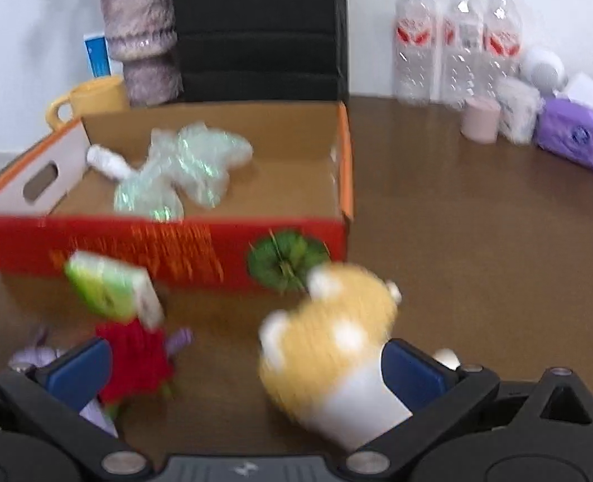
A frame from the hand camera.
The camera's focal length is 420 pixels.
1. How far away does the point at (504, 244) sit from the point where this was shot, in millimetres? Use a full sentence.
The camera is separated from the point at (504, 244) by 355 mm.
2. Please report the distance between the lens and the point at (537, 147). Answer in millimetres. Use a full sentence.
The point at (537, 147) has a depth from the camera of 526 mm.
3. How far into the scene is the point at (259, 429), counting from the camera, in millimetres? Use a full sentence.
From the viewpoint of this photo, the point at (259, 429) is 224 mm away.
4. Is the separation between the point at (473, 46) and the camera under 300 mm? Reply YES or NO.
NO
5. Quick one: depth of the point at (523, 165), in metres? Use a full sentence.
The camera is separated from the point at (523, 165) by 0.481 m.
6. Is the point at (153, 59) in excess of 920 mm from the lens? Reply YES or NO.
NO
